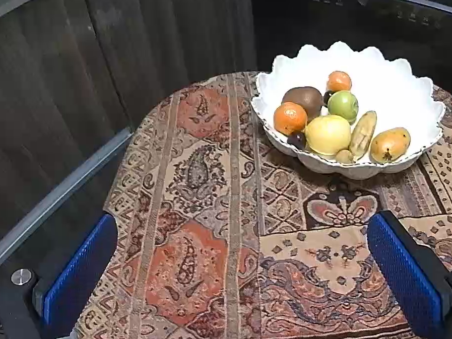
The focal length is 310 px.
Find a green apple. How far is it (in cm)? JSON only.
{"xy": [343, 103], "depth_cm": 43.4}
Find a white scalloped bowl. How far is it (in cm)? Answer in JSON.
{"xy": [387, 90], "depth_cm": 47.8}
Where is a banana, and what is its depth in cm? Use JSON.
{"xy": [362, 132], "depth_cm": 40.5}
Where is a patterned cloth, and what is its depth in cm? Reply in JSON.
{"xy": [241, 306], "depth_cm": 27.2}
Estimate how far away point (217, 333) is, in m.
0.25
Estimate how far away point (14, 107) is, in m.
0.37
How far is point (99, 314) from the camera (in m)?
0.27
